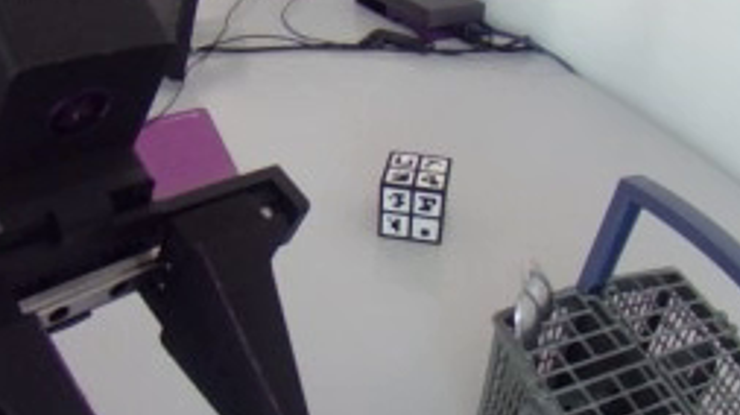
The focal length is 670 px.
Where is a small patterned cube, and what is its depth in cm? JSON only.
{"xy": [410, 197], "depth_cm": 59.2}
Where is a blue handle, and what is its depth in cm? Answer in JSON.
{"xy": [639, 197], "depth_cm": 32.1}
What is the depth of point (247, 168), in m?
0.725
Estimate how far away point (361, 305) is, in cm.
56.4
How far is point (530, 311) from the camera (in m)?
0.356
